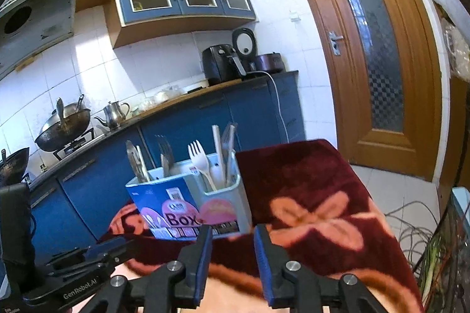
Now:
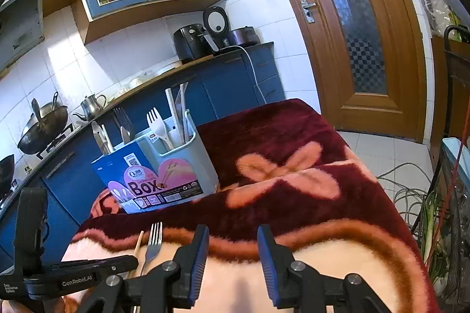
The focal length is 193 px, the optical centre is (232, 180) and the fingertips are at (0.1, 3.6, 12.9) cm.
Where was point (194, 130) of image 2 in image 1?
[238, 172]
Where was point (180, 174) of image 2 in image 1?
[222, 214]
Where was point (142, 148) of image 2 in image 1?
[188, 185]
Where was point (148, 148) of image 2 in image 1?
[195, 187]
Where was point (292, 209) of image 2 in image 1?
[323, 257]
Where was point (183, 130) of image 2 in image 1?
[226, 169]
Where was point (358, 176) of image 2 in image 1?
[379, 231]
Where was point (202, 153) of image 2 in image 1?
[243, 194]
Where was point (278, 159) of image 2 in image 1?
[309, 205]
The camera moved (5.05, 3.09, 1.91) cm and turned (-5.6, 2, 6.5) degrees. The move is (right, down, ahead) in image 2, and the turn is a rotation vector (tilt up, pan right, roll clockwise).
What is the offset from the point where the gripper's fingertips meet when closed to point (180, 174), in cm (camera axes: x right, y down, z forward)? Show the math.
Match in image 1: (222, 214)
Lens distortion: small
Corrected for the turn = (222, 214) rotated by (5.6, -2, -6.5) degrees = (218, 196)
Disparity in x = 218 − 180 = 38 px
Pixels from centre = 218 − 232 = -14 px
Depth = (focal length × move right − pixels from centre × move ahead) ÷ disparity = (193 × 5.05 − (-14) × 1.91) ÷ 38 = (974.65 − (-26.74)) ÷ 38 = 1001.39 ÷ 38 = 26.4 cm
Right of the camera = (x − centre x) × depth ÷ focal length = (180 − 232) × 26.4 ÷ 193 = -7.1 cm
Down from the camera = (y − centre y) × depth ÷ focal length = (174 − 180) × 26.4 ÷ 193 = -0.8 cm
From the fingertips = (right, down, depth) − fingertips = (-7.1, -0.8, 26.4) − (0.1, 3.6, 12.9) = (-7.2, -4.4, 13.5) cm
Between the fingers? no
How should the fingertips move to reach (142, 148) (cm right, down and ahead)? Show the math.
Match in image 1: (188, 185)
Lens distortion: too large to triangulate
Depth ≈ 23.2 cm
Right of the camera ≈ -11.8 cm
Down from the camera ≈ -4.2 cm
From the fingertips = (right, down, depth) − fingertips = (-11.8, -4.2, 23.2) − (0.1, 3.6, 12.9) = (-11.9, -7.8, 10.3) cm
Between the fingers? no
